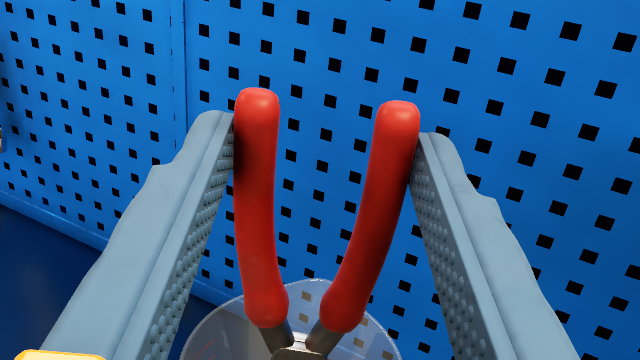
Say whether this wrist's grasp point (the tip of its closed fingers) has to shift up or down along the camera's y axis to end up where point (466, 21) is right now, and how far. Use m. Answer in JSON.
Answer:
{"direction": "up", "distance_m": 0.078}

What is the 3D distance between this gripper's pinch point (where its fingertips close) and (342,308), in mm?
68

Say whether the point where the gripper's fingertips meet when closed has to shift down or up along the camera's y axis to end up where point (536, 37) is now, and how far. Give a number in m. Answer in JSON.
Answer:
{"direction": "up", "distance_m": 0.066}

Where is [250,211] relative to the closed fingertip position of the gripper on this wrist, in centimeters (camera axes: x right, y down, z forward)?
(-2.3, 2.0, 0.3)

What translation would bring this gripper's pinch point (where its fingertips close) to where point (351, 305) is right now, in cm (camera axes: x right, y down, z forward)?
(1.1, 5.7, 3.2)

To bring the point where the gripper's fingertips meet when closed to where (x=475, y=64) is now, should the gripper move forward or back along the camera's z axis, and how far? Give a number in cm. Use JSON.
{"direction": "forward", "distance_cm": 14.2}

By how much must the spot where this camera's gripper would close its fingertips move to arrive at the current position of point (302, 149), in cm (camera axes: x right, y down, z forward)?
(-1.4, -1.2, 22.3)

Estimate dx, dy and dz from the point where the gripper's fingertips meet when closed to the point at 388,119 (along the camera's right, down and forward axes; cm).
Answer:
(1.8, -0.7, -1.7)

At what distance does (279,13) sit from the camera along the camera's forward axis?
352mm

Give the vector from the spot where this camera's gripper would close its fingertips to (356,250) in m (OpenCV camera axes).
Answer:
(0.011, 0.035, 0.016)

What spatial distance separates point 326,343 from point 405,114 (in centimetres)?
11.2

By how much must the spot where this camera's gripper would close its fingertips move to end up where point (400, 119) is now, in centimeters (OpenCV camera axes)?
(2.1, -0.6, -1.7)

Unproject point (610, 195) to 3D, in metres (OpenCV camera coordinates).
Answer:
(0.166, 0.009, 0.306)

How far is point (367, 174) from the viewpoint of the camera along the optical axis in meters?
0.17

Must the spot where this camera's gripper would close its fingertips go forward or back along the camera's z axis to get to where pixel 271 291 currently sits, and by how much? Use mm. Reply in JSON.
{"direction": "forward", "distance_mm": 29}

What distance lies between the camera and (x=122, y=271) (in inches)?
3.68

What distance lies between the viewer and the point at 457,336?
0.350 ft

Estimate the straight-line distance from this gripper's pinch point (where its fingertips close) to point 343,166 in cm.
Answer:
21.3
